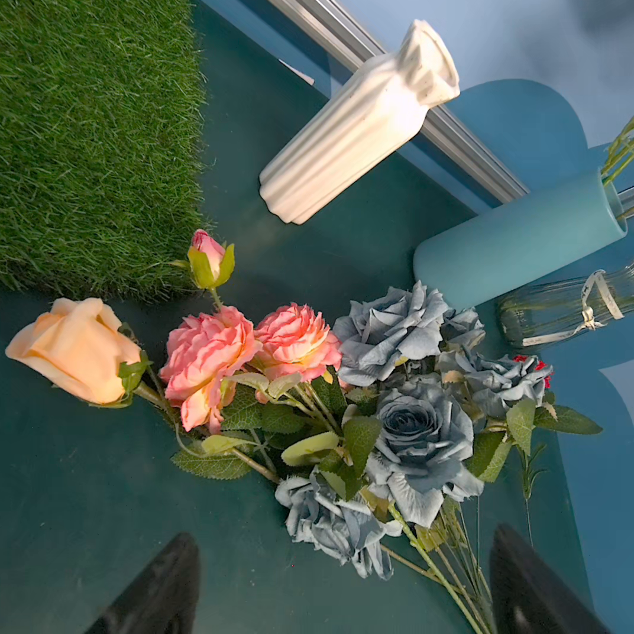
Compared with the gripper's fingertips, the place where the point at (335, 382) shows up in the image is higher.
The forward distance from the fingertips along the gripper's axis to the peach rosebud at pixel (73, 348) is 99 millimeters.
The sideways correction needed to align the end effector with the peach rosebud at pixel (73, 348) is 130 millimeters left.
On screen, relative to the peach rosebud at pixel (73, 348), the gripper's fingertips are lower.
